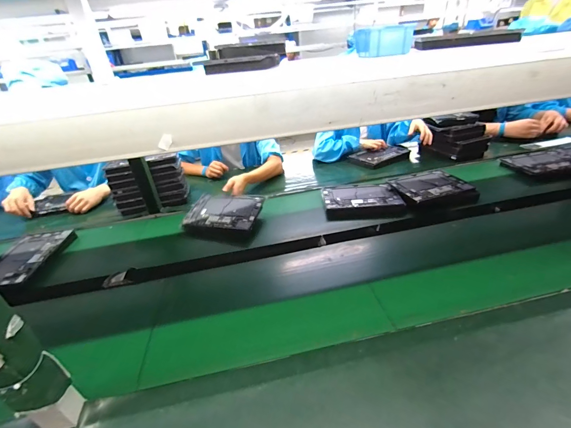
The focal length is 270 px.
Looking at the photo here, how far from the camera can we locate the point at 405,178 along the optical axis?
1.01 meters

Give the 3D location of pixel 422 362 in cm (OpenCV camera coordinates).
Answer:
(24.5, 26.5, 49.6)

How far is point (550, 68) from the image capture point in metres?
0.33

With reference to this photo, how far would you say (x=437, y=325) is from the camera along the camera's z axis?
54.7 centimetres

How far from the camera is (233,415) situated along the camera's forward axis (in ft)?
1.46

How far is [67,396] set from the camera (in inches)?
18.02

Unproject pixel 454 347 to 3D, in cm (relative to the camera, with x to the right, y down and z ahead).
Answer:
(30.8, 24.2, 50.6)

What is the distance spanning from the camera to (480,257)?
70.7 centimetres

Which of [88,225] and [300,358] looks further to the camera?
[88,225]

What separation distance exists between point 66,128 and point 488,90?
0.46 metres

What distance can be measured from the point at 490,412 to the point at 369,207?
578 millimetres

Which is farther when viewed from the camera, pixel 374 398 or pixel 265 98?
pixel 374 398

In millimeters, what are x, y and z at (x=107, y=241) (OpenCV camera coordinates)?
(-642, 98, 983)

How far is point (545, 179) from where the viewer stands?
96.4 centimetres

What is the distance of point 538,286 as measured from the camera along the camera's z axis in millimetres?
586

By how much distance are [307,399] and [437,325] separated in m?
0.29

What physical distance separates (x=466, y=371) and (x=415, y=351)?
8.0 cm

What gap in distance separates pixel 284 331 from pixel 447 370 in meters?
0.29

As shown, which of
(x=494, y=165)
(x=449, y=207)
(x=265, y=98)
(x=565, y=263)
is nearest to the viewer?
(x=265, y=98)

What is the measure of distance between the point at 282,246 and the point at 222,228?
21.5 centimetres

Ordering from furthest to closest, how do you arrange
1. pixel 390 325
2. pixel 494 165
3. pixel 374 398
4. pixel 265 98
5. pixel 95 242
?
pixel 494 165, pixel 95 242, pixel 390 325, pixel 374 398, pixel 265 98

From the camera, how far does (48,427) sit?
1.458 ft

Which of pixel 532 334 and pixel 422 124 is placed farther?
pixel 422 124
